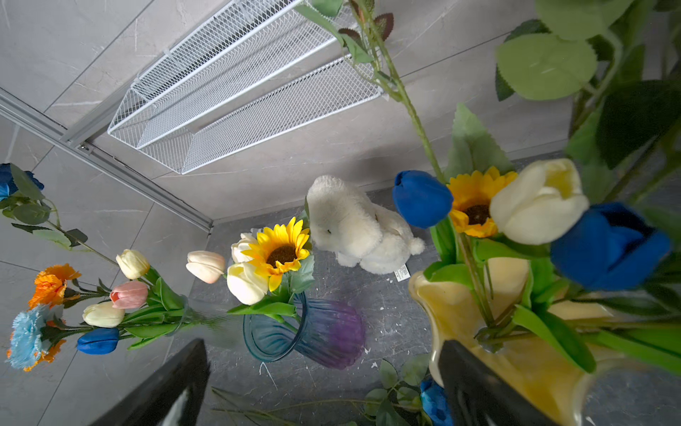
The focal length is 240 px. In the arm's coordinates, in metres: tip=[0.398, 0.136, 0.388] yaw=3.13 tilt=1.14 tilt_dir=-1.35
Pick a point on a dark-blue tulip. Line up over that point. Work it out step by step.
Dark-blue tulip: pixel (422, 197)
Spot straight below the gripper: (432, 384)
Error right in the picture ≈ 0.048 m (measured parallel to the ground, though from here the point appears left of the landing spot)
Error up in the picture ≈ 0.086 m
Picture right, in the arm's axes = (cos(yaw), sin(yaw)) = (cos(3.13), sin(3.13)) = (-1.000, 0.012)
Picture up, in the arm's axes = (-sin(yaw), cos(yaw)) = (-0.012, -1.000)
Move = error right × picture right + error up × picture up = 0.048 × (-1.000, 0.012) + 0.086 × (-0.012, -1.000) = (-0.049, -0.085) m
New position = tip + move = (0.398, 0.136) + (-0.049, -0.085) = (0.349, 0.051) m
Length of the move = √((-0.049)² + (-0.085)²) = 0.098 m
Lined up to begin with (within 0.02 m)? 0.098 ≥ 0.02, so no
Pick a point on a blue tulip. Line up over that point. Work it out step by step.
Blue tulip: pixel (98, 342)
Spot straight below the gripper: (432, 384)
Error right in the picture ≈ -0.386 m
Error up in the picture ≈ 0.039 m
Picture right, in the arm's axes = (cos(yaw), sin(yaw)) = (cos(3.13), sin(3.13)) = (-1.000, 0.012)
Picture up, in the arm's axes = (-sin(yaw), cos(yaw)) = (-0.012, -1.000)
Move = error right × picture right + error up × picture up = -0.386 × (-1.000, 0.012) + 0.039 × (-0.012, -1.000) = (0.386, -0.044) m
New position = tip + move = (0.398, 0.136) + (0.386, -0.044) = (0.784, 0.092) m
Length of the move = √(0.386² + (-0.044)²) = 0.388 m
Lined up to begin with (within 0.02 m)? 0.388 ≥ 0.02, so no
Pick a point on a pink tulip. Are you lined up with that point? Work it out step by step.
Pink tulip: pixel (128, 295)
Spot straight below the gripper: (432, 384)
Error right in the picture ≈ -0.341 m
Error up in the picture ≈ 0.089 m
Picture right, in the arm's axes = (cos(yaw), sin(yaw)) = (cos(3.13), sin(3.13)) = (-1.000, 0.012)
Picture up, in the arm's axes = (-sin(yaw), cos(yaw)) = (-0.012, -1.000)
Move = error right × picture right + error up × picture up = -0.341 × (-1.000, 0.012) + 0.089 × (-0.012, -1.000) = (0.340, -0.093) m
New position = tip + move = (0.398, 0.136) + (0.340, -0.093) = (0.738, 0.043) m
Length of the move = √(0.340² + (-0.093)²) = 0.352 m
Lined up (within 0.02 m)? 0.352 ≥ 0.02, so no
